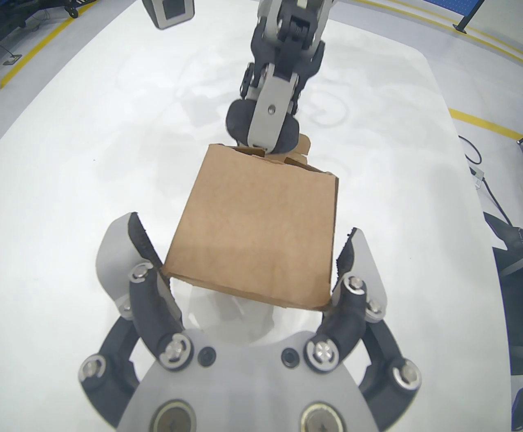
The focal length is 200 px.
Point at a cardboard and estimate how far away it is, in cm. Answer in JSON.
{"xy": [255, 233], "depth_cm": 9.8}
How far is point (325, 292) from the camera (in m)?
0.090
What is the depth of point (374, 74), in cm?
31.4
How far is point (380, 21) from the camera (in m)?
1.667
